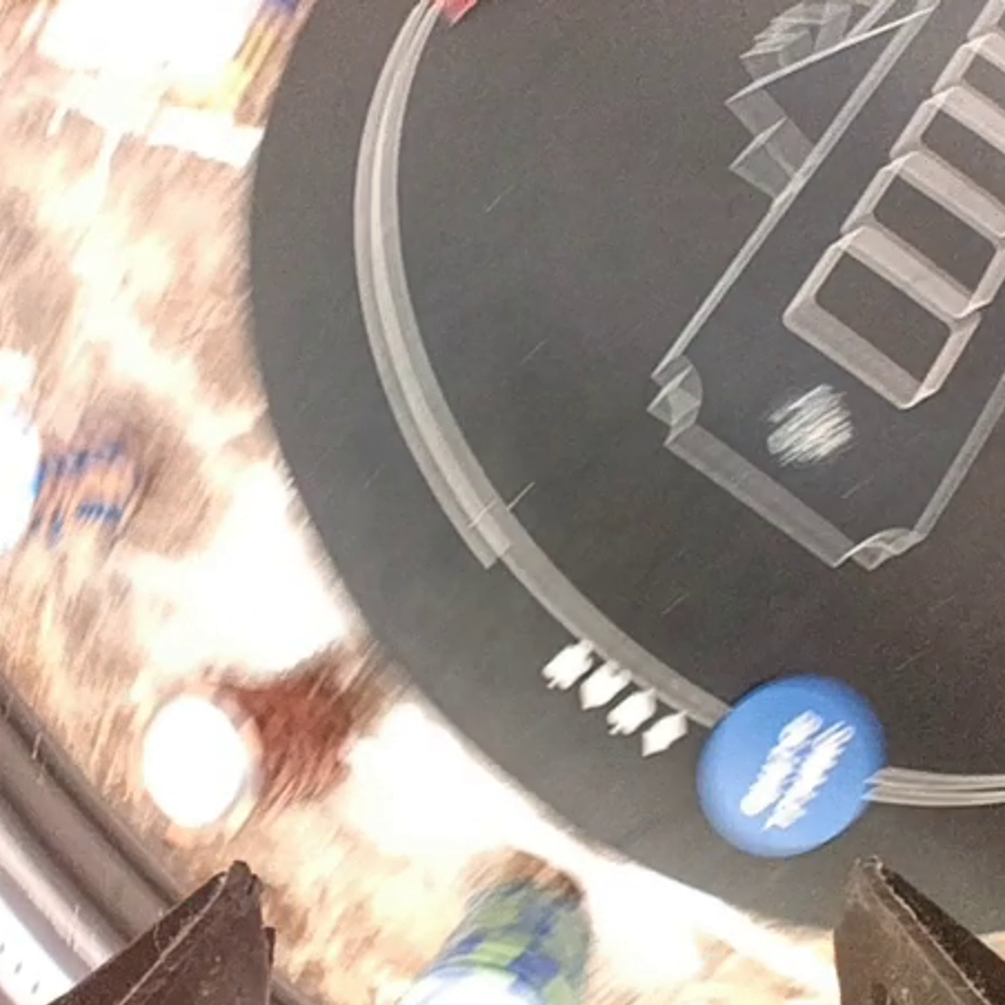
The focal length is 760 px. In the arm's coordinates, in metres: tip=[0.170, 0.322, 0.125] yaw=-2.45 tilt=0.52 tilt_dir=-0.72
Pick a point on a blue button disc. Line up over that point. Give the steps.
Blue button disc: pixel (790, 761)
Spot straight below the gripper: (592, 751)
Gap right in the picture ≈ 0.055 m
Gap up in the picture ≈ -0.003 m
Picture right, in the arm's axes = (cos(yaw), sin(yaw)) = (cos(-2.45), sin(-2.45)) = (-0.770, -0.638)
Picture up, in the arm's axes = (-sin(yaw), cos(yaw)) = (0.638, -0.770)
Move = gap right × picture right + gap up × picture up = 0.055 × (-0.770, -0.638) + (-0.003) × (0.638, -0.770) = (-0.044, -0.033) m
Goal = tip + move = (0.170, 0.322) + (-0.044, -0.033) = (0.126, 0.289) m
Length of the move = √((-0.044)² + (-0.033)²) = 0.055 m
Lined up to begin with (within 0.02 m)? 0.055 ≥ 0.02, so no
